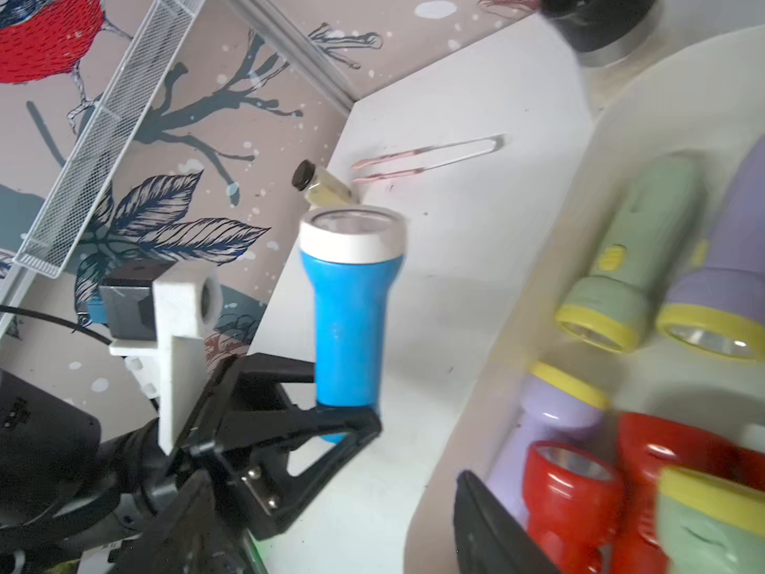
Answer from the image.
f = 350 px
Which way, left or right, should the view swing so the shot moves off the blue flashlight at x=352, y=240 and onto the red flashlight at x=572, y=491? Return JSON.
Answer: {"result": "right"}
Should a planner that only sees the left half of the picture be able to grasp the red flashlight at x=572, y=491? Return JSON.
Answer: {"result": "no"}
